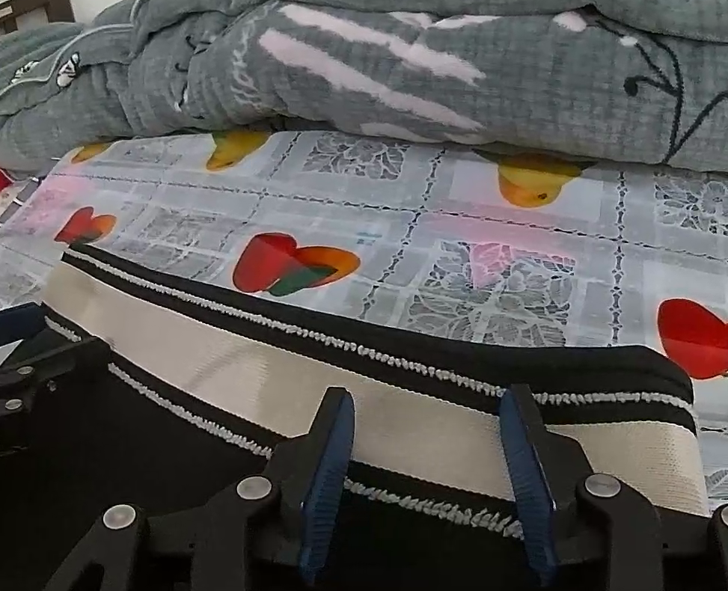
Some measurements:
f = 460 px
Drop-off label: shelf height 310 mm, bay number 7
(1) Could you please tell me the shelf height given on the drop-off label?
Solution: The shelf height given on the label is 310 mm.
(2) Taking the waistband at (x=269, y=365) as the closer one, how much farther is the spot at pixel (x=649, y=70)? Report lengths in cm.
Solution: 4.5
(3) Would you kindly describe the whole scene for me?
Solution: A black garment or cloth with a wide cream band and pale stitching lies in the foreground, with dark gripper fingers with blue pads over it. Behind it is a patterned cover with heart and fruit-like shapes in red, yellow and orange. A thick grey textile with pink and dark markings runs along the back.
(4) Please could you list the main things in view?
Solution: Black fabric with a cream band, patterned cover, grey blanket, gripper fingers
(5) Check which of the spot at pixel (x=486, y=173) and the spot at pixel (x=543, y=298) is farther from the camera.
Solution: spot at pixel (x=486, y=173)
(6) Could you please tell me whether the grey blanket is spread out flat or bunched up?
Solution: Bunched up
